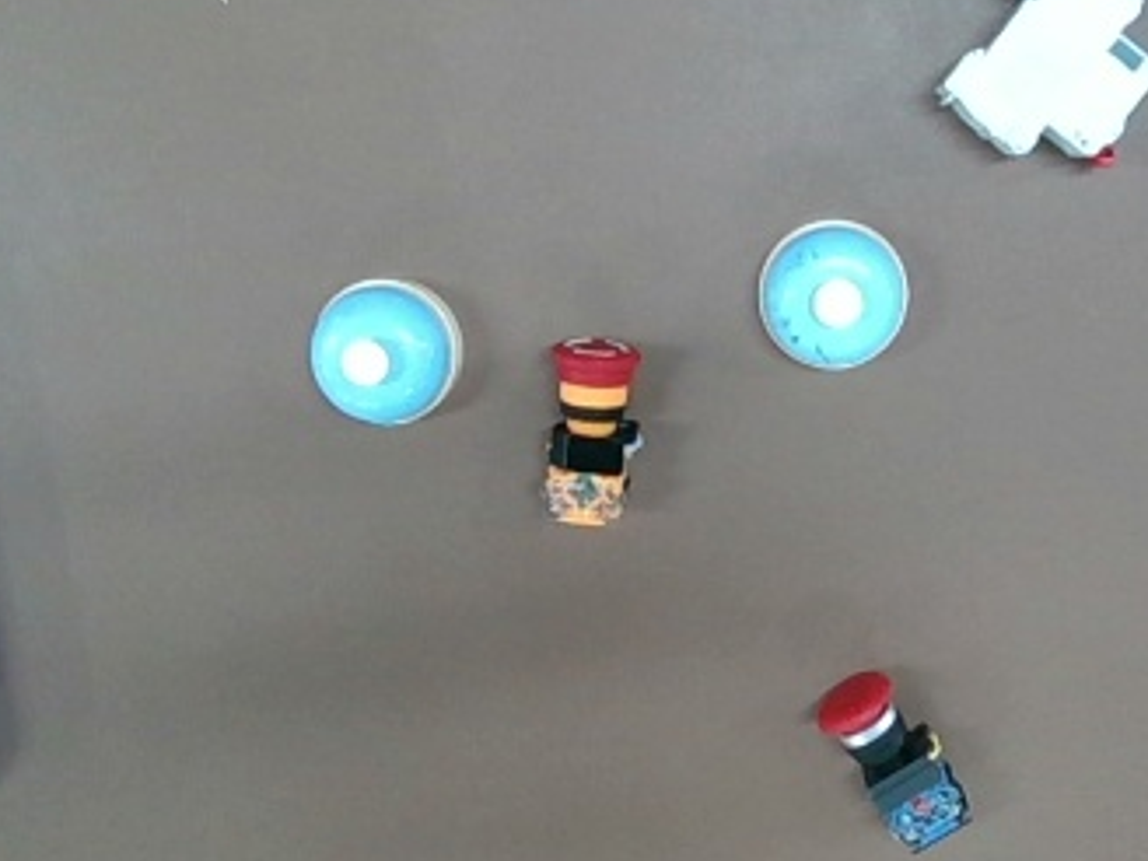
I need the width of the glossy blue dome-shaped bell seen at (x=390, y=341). Close to 6.0 centimeters.
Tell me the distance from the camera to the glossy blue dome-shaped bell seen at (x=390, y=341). Approximately 56.4 centimeters.
